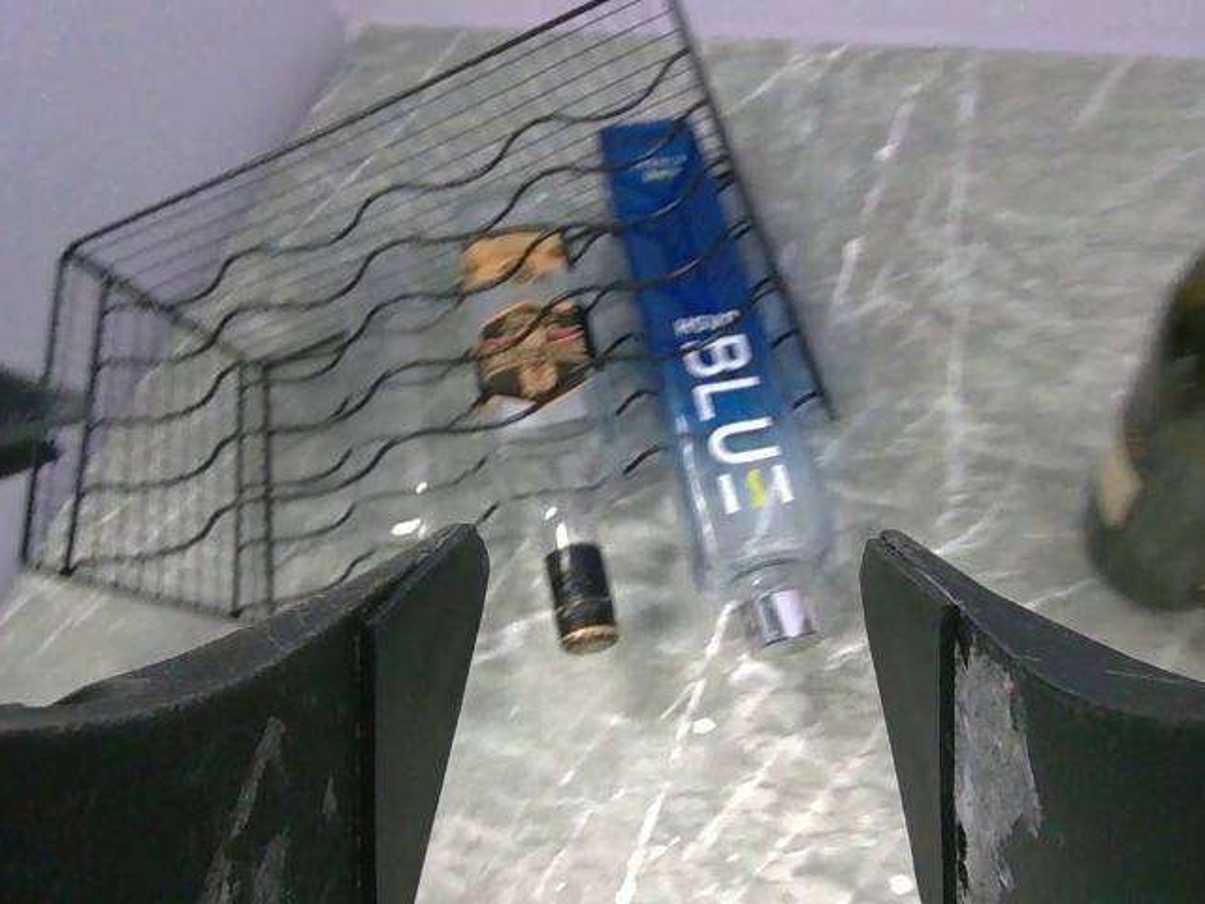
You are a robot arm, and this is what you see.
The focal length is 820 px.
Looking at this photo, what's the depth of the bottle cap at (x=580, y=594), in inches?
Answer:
The estimated depth of the bottle cap at (x=580, y=594) from the camera is 14.6 in.
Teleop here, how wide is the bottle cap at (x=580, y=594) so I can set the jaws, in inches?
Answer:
Side to side, the width of the bottle cap at (x=580, y=594) is about 1.1 in.
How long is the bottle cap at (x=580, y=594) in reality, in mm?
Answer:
The overall length of the bottle cap at (x=580, y=594) works out to 50 mm.
